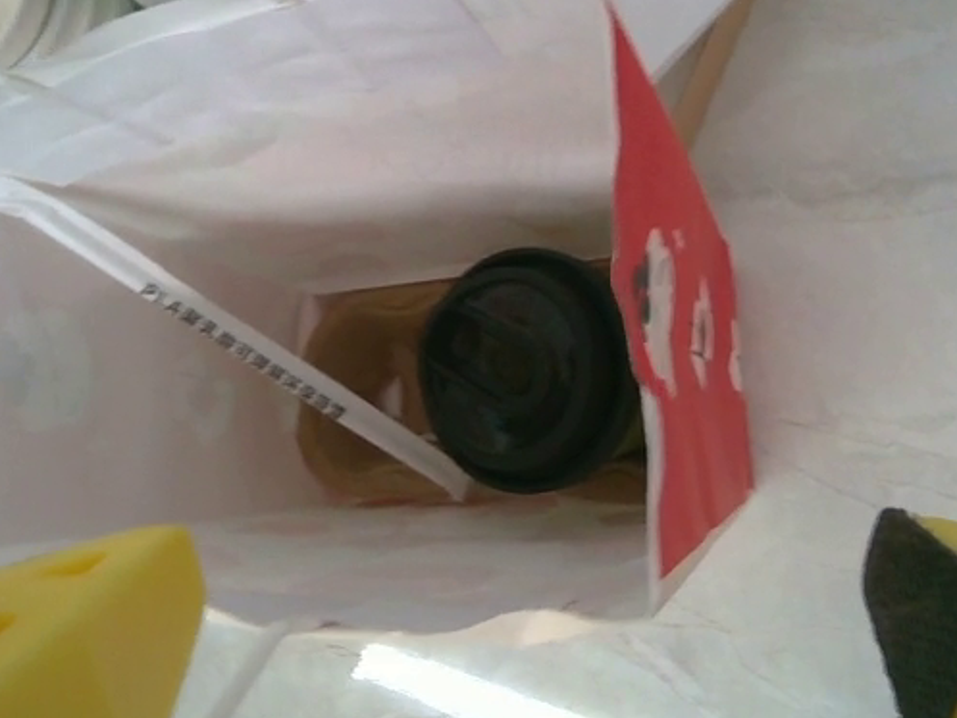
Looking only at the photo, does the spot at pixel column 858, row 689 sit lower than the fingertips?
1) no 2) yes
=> 2)
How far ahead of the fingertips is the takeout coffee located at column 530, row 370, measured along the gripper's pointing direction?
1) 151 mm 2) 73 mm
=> 1)
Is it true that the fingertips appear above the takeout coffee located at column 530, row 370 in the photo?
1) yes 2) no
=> 2)
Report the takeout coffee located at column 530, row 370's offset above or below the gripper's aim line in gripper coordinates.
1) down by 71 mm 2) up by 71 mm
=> 1)
